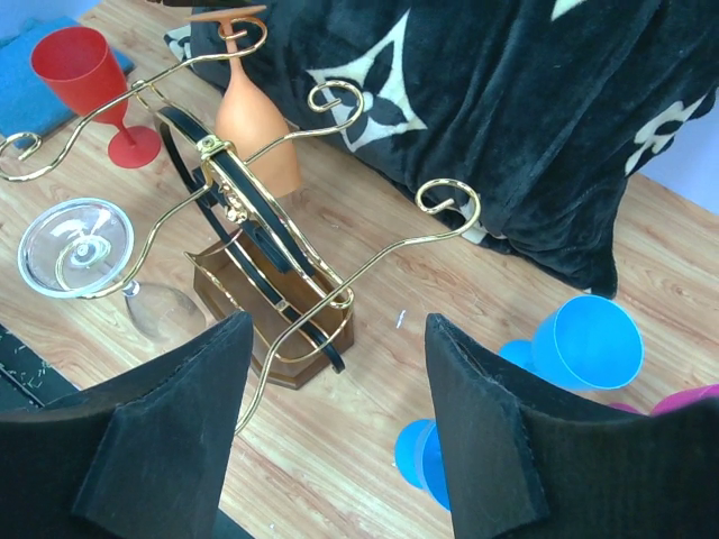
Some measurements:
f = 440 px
Along where the gripper points, the separation between its tips and the pillow at column 535, row 101 is 29 centimetres.
To center on the pillow at column 535, row 101, the arm must translate right.
